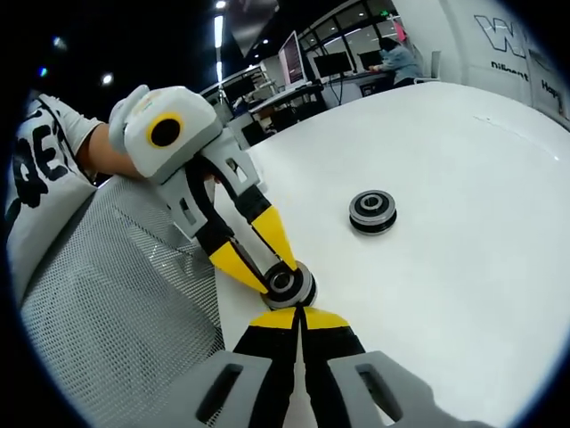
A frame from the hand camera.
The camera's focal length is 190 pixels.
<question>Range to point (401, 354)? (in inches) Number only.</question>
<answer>3.0</answer>
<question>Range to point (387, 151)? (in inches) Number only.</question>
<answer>9.5</answer>
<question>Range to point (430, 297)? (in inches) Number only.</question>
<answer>3.6</answer>
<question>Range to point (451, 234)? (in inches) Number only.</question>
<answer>4.5</answer>
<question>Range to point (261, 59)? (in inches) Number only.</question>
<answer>136.6</answer>
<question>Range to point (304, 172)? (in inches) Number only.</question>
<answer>11.2</answer>
